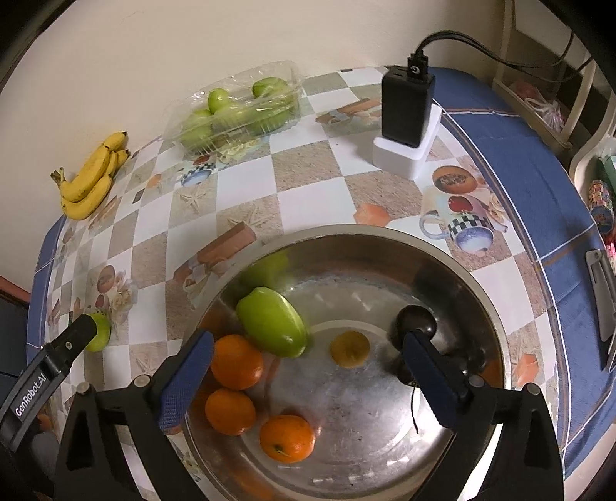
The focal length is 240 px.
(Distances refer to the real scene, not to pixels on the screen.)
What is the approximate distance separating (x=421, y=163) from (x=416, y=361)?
180 millimetres

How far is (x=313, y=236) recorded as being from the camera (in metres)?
0.162

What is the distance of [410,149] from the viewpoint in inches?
7.13

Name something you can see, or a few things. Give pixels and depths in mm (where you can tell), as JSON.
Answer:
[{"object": "steel bowl", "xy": [454, 270], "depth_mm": 134}, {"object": "dark fruit", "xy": [417, 323], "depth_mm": 138}, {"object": "small yellow fruit", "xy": [349, 347], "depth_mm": 142}, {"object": "green mango", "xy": [272, 322], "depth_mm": 148}, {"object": "knife", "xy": [600, 292]}, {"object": "white block", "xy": [399, 156], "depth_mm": 185}]

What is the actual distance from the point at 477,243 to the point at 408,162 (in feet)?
0.312

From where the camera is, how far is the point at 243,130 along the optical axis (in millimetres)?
250

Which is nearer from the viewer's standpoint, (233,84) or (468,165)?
(468,165)

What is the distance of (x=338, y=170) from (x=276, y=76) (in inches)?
8.25

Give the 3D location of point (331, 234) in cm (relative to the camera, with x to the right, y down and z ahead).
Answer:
(1.7, -2.1, 16.0)

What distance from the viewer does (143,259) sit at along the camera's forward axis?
0.759 feet

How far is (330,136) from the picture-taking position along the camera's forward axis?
0.241 meters

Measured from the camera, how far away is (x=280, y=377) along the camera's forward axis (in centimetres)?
16.2

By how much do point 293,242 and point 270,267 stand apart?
2.5 cm

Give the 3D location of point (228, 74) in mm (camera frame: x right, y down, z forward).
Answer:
(-133, -322, 286)

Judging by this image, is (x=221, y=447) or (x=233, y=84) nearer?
(x=221, y=447)

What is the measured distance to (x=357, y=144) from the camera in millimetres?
230

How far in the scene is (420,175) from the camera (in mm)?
203

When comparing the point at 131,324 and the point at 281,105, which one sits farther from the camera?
the point at 281,105
